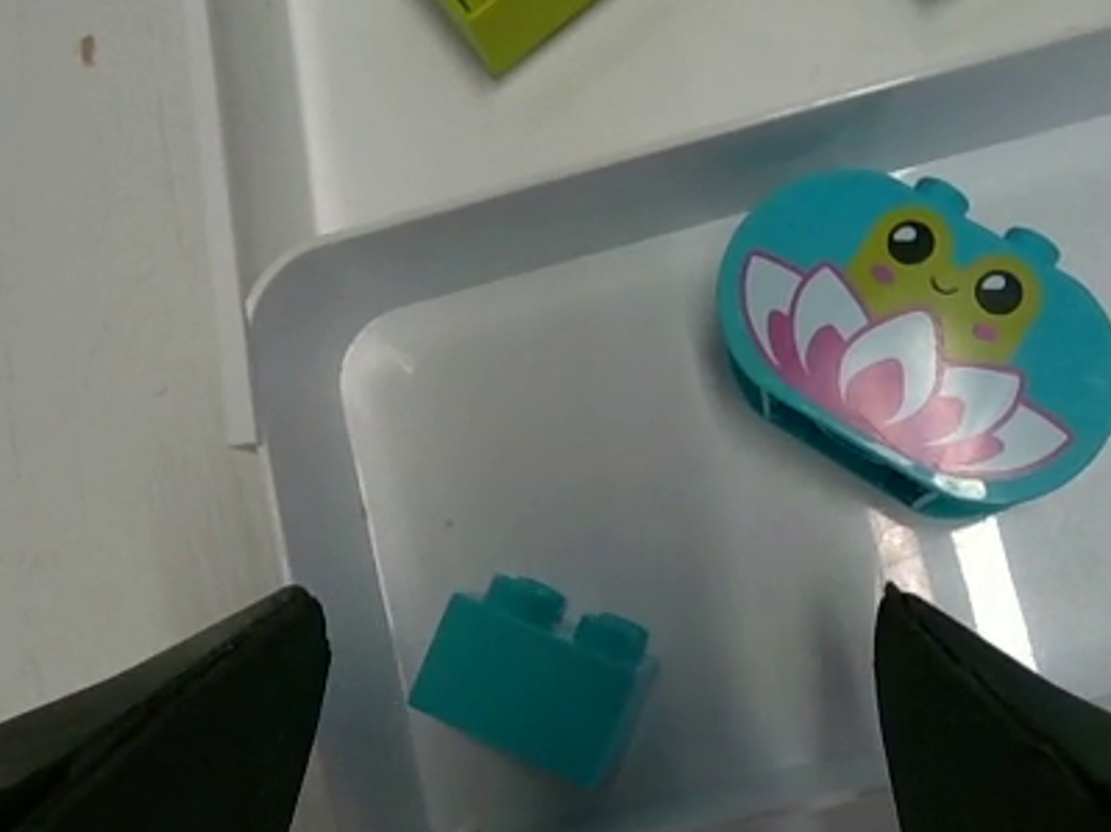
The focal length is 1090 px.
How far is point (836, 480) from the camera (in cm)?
19.5
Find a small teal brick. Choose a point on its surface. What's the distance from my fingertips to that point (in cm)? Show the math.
Where the fingertips would meet: at (597, 616), depth ≈ 14.9 cm
Small teal brick: at (547, 694), depth ≈ 16.6 cm
Forward = object depth − fingertip depth = 16.6 − 14.9 = 1.7 cm
Right of the fingertips ≈ -0.8 cm
Down from the fingertips ≈ 1.4 cm
Straight-line distance = √(forward² + right² + down²) = √(1.7² + (-0.8)² + 1.4²) = 2.3 cm
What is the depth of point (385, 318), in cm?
20.6
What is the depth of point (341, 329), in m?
0.200
